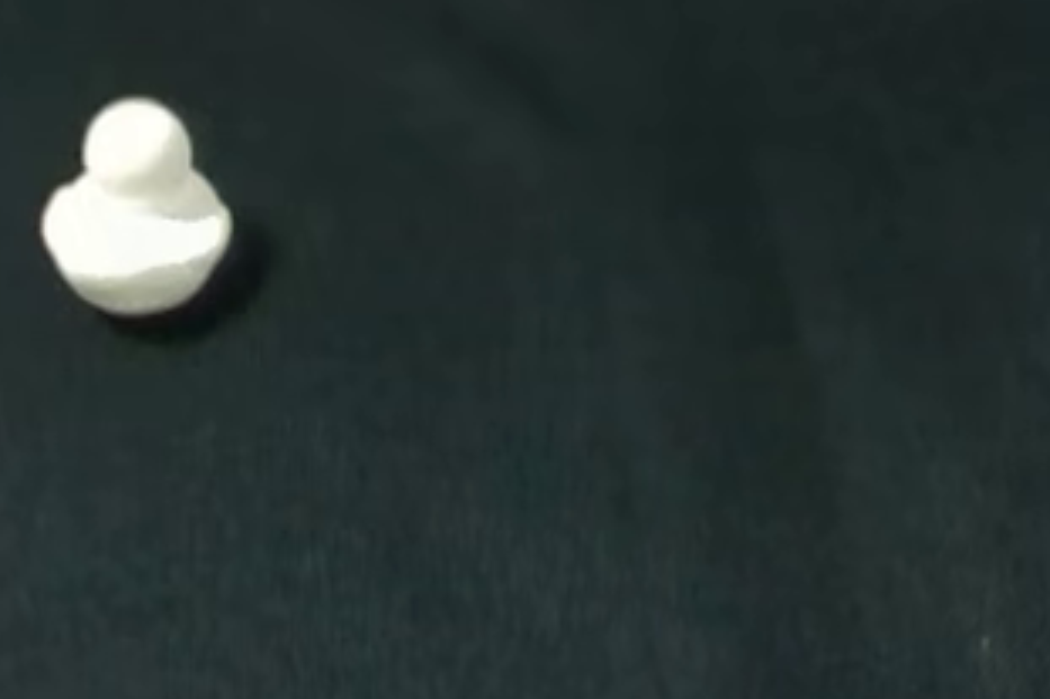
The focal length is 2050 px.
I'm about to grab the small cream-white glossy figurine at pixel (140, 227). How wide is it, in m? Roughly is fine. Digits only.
0.04
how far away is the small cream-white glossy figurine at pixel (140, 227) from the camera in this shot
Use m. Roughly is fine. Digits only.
0.51
